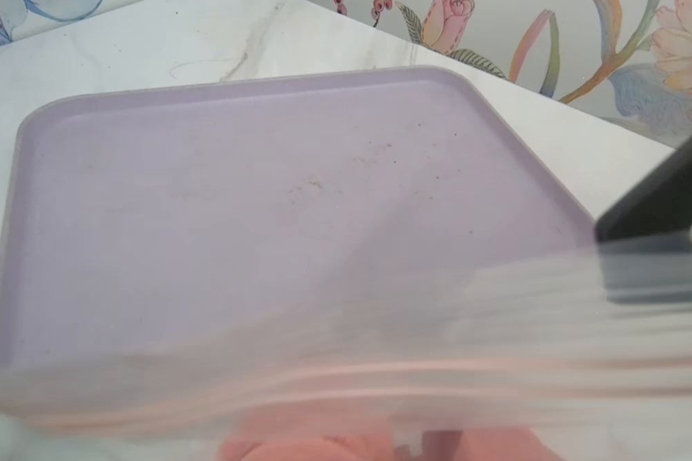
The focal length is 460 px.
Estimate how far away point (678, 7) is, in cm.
39.0
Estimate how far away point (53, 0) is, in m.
0.408
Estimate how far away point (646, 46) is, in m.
0.417
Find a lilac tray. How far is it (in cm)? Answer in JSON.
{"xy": [199, 205], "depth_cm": 26.2}
